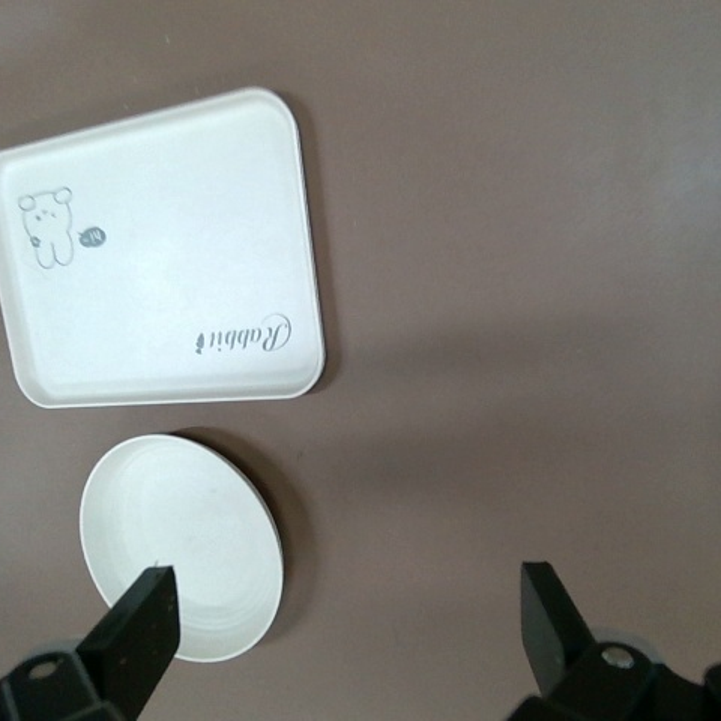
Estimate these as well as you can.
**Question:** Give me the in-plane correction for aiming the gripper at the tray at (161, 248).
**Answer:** Left 165mm and up 115mm.

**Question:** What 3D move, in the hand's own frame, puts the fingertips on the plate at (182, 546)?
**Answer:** Left 162mm, down 135mm and forward 320mm.

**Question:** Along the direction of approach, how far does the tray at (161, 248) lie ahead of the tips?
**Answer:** 308mm.

